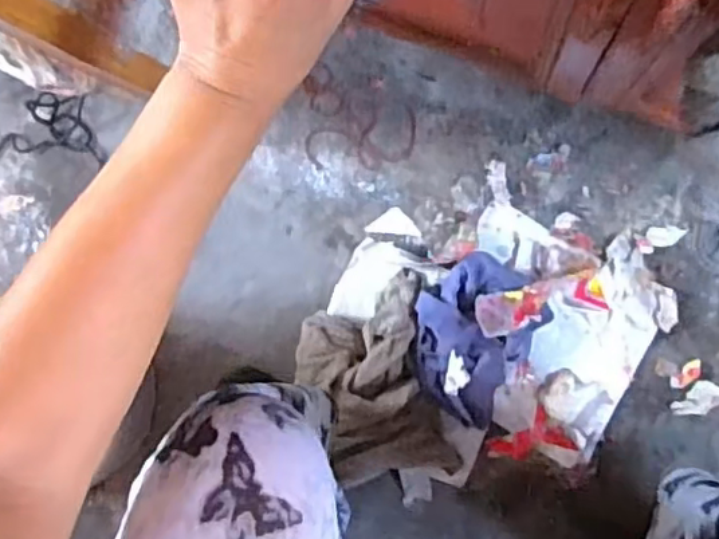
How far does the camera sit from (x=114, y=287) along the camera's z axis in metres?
0.367

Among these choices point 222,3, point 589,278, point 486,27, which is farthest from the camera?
point 589,278

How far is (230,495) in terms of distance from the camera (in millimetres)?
378

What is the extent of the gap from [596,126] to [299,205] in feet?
1.068

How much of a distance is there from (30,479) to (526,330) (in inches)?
21.52

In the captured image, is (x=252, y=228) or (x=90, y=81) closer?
(x=90, y=81)

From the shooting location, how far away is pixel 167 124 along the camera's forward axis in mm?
374

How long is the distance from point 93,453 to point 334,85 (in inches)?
22.82

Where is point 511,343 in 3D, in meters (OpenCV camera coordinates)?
(0.154, 0.076, 0.797)

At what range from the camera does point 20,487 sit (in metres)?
0.342

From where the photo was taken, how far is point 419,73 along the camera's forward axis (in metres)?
0.847

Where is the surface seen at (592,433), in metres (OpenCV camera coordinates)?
(0.240, 0.169, 0.812)

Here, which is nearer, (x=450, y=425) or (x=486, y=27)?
(x=486, y=27)

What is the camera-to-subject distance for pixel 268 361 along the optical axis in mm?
852

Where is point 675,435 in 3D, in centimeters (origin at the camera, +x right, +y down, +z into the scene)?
(32.0, 16.8, 80.2)

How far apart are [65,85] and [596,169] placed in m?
0.527

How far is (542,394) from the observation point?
2.690 feet

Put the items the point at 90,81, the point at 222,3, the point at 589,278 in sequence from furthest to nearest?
the point at 589,278
the point at 90,81
the point at 222,3

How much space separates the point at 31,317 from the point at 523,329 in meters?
0.542

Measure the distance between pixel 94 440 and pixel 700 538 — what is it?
489mm

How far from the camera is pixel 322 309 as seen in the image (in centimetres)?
85.3

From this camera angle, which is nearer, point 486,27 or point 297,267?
point 486,27

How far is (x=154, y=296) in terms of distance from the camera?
383 millimetres
